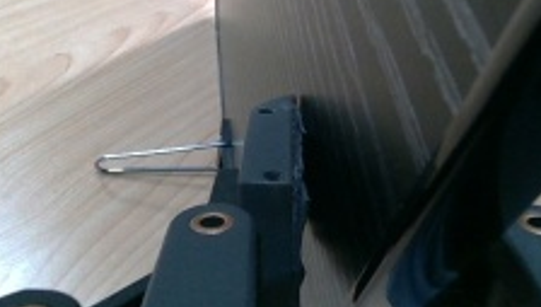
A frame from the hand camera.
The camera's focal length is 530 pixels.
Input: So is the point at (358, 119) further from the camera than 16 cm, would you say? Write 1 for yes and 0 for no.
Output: 0
